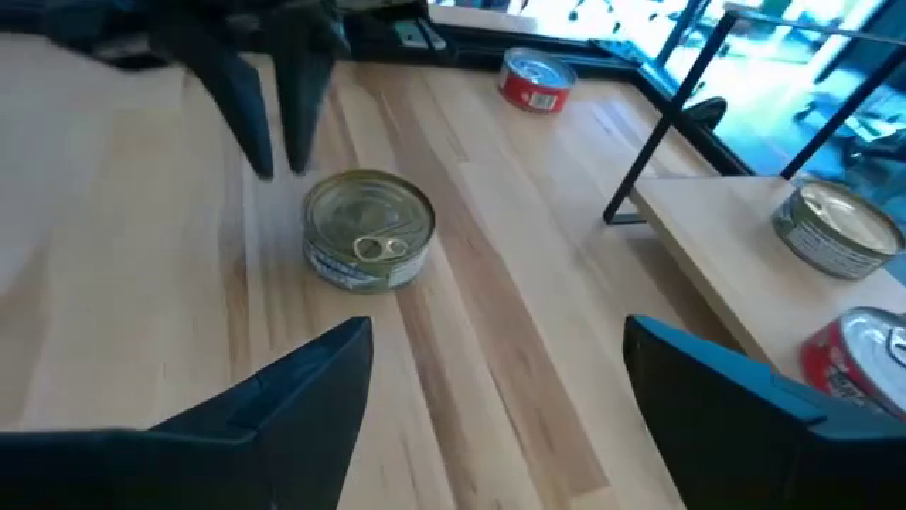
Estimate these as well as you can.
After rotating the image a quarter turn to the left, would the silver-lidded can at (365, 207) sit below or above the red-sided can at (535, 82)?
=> below
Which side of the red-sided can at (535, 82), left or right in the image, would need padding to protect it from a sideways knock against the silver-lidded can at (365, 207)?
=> left
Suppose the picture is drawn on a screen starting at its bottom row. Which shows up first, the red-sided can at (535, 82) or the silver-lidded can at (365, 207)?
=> the silver-lidded can
